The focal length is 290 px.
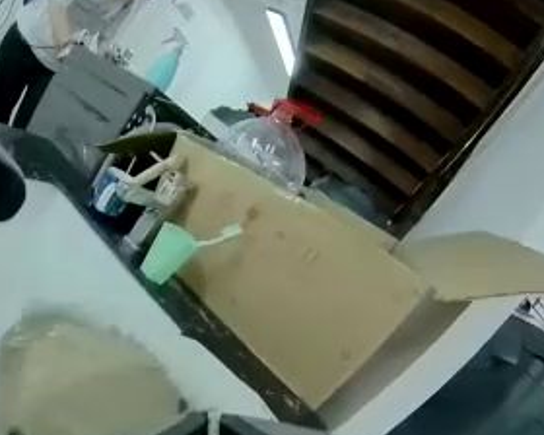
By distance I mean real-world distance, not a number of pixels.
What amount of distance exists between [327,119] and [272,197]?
6.852ft

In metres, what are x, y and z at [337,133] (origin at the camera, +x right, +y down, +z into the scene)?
(0.519, -0.669, 2.360)

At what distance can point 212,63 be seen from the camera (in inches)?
123.74

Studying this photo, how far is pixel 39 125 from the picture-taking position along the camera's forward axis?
0.898 meters

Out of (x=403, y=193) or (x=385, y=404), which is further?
(x=403, y=193)

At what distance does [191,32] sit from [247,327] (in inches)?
120.92

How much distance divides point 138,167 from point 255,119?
39.0 centimetres

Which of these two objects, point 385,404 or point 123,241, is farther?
point 385,404

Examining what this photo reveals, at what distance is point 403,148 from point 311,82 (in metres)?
0.813

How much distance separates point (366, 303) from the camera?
0.435 metres

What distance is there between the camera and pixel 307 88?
2213 mm

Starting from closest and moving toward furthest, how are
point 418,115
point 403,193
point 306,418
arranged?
point 306,418
point 418,115
point 403,193

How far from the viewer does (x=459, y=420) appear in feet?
2.104

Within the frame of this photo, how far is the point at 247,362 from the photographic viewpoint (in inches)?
18.07

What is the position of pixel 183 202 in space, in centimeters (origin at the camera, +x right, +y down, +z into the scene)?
(-17.0, -3.1, 55.6)

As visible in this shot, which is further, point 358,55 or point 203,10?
point 203,10

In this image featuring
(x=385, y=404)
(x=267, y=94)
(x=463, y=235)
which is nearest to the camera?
(x=385, y=404)

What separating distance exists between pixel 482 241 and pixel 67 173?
1.023m

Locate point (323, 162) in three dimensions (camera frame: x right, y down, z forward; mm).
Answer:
(444, -476, 2579)

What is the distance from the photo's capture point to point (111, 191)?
1.593 feet

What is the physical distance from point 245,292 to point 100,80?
0.841 meters

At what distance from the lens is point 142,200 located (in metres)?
0.453

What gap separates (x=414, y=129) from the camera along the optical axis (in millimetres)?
1982
